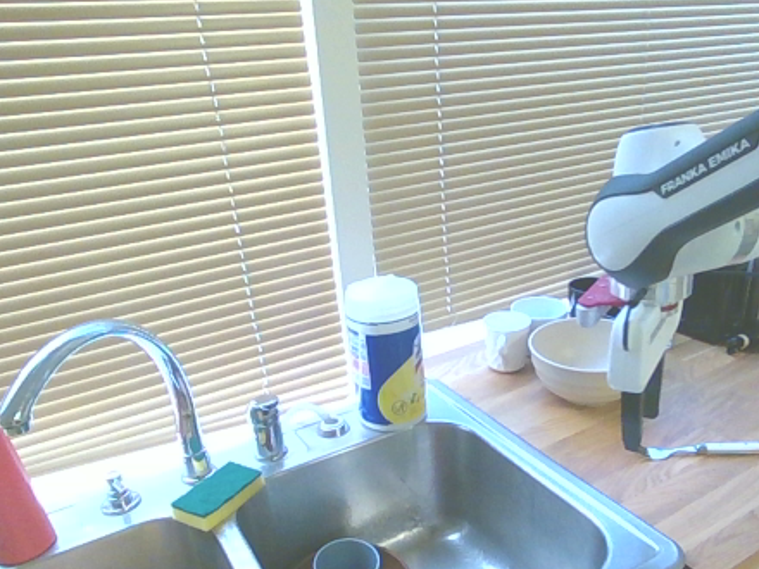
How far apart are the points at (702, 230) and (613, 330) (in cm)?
18.4
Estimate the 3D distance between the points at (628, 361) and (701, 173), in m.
0.233
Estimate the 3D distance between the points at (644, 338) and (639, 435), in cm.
14.0
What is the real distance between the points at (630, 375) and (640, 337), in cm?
4.1
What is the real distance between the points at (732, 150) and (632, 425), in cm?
36.3
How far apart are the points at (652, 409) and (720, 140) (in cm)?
42.9
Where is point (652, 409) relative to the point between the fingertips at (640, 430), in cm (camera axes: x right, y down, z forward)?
2.4, -2.1, 2.7
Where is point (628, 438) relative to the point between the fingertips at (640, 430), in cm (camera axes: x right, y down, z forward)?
-2.8, 0.3, -4.3
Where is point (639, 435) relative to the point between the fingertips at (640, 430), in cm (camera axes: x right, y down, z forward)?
-1.9, -0.2, -5.2
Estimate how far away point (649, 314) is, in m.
0.687
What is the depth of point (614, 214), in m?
0.575
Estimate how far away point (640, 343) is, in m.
0.672
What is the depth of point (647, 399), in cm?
83.4
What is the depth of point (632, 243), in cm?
56.7
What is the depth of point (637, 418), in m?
0.746
